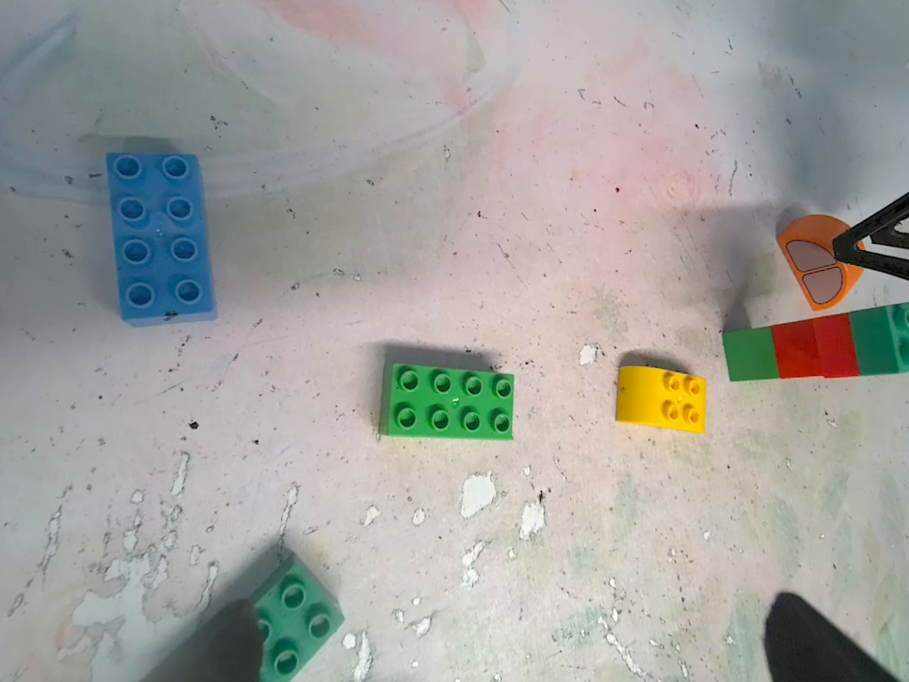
measured depth of the green brick at column 303, row 616: 210 mm
shift to point the fingers at the green brick at column 303, row 616: left 85 mm, then down 110 mm
